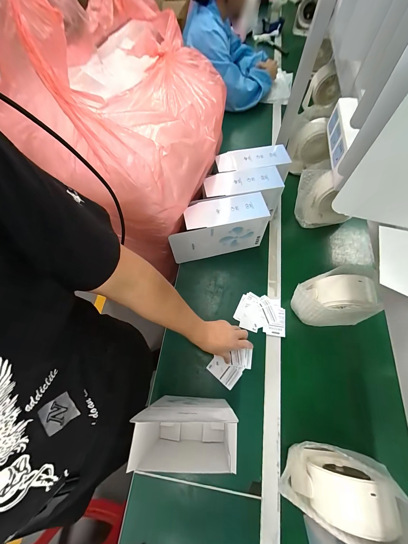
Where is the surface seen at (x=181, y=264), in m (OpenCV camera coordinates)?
(-0.076, -0.024, 0.744)

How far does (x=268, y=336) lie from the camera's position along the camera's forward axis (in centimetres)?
63.2

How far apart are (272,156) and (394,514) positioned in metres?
0.84

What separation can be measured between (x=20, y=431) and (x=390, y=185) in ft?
1.40

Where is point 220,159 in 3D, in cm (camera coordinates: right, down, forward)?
(5.2, -36.5, 70.4)

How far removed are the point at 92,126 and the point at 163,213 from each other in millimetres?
202

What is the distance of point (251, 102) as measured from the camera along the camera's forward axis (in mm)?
1061

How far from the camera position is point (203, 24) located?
91.9 centimetres

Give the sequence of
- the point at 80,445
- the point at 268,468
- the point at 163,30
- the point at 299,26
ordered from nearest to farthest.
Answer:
the point at 80,445 < the point at 268,468 < the point at 163,30 < the point at 299,26

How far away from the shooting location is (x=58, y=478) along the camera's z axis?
0.794ft

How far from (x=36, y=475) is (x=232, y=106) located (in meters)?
1.35

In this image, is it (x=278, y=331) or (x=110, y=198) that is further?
(x=278, y=331)

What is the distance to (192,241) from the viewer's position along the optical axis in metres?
0.64

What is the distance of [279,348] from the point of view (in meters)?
0.61

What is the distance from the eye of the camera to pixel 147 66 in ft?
1.92

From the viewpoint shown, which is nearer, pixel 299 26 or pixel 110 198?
pixel 110 198

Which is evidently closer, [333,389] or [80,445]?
[80,445]

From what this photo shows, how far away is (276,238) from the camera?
0.76 meters

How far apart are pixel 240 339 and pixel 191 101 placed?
0.62 metres

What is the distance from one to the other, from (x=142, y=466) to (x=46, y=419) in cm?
23.5

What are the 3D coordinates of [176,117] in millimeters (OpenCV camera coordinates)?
(-65, -361, 508)

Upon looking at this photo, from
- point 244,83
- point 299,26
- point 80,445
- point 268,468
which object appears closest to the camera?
point 80,445

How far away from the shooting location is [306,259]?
795 millimetres
